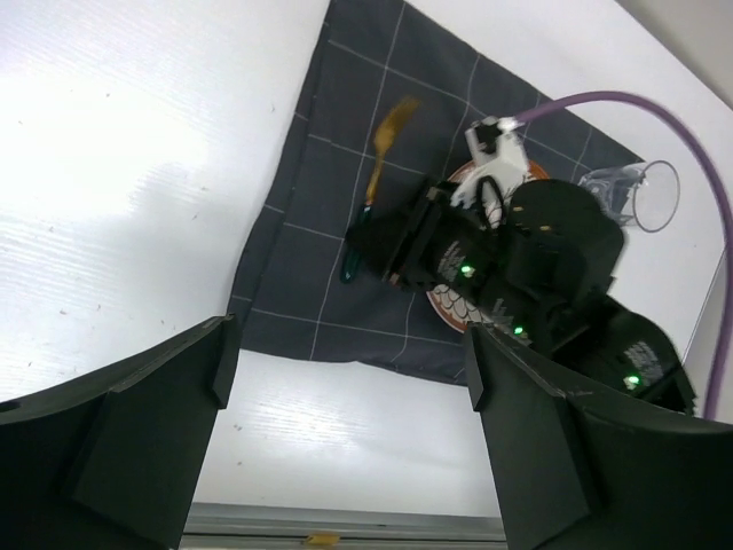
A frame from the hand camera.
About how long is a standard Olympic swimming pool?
A standard Olympic swimming pool is 50 metres long.
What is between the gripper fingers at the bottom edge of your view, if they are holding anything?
Nothing, they're empty.
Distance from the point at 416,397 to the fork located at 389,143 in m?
Approximately 0.29 m.
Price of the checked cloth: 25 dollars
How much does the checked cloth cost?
The checked cloth costs 25 dollars.
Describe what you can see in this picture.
A black robot arm with green lights and a purple cable reaches over a dark checked cloth on a white table, with a gold fork with a dark green handle, a patterned plate and a clear glass nearby.
